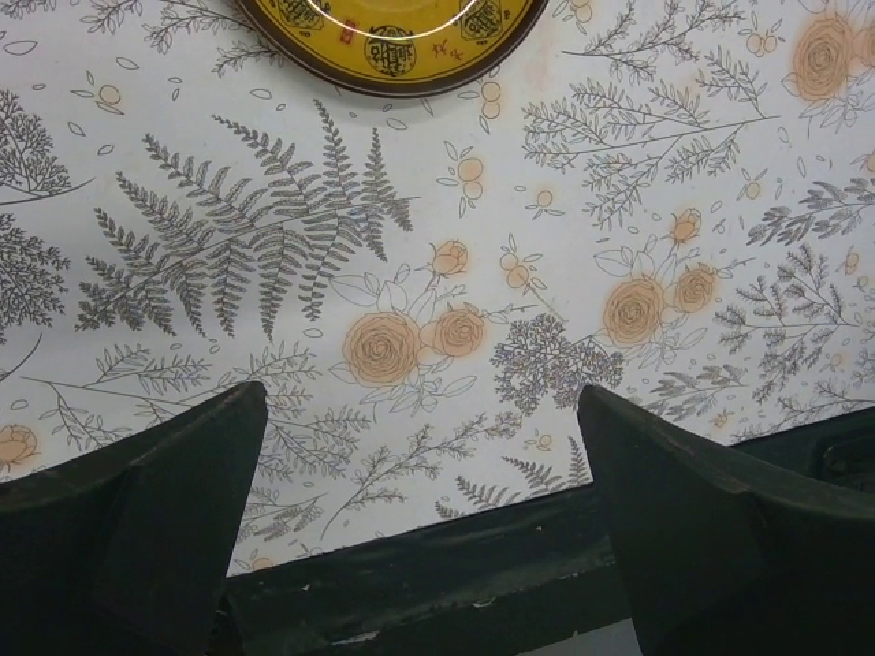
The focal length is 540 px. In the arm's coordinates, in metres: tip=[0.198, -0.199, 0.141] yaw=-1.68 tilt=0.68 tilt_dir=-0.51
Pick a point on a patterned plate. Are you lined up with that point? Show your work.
Patterned plate: at (397, 48)
Going straight down, the gripper lands at: (348, 307)
Gap right in the picture ≈ 0.022 m
Gap up in the picture ≈ 0.115 m
Picture right, in the arm's axes = (cos(yaw), sin(yaw)) = (cos(-1.68), sin(-1.68)) = (-0.109, -0.994)
Picture up, in the arm's axes = (-sin(yaw), cos(yaw)) = (0.994, -0.109)
Move = gap right × picture right + gap up × picture up = 0.022 × (-0.109, -0.994) + 0.115 × (0.994, -0.109) = (0.112, -0.034) m
Goal = tip + move = (0.198, -0.199) + (0.112, -0.034) = (0.310, -0.233) m
Length of the move = √(0.112² + (-0.034)²) = 0.117 m
Lined up (within 0.02 m)? 0.117 ≥ 0.02, so no
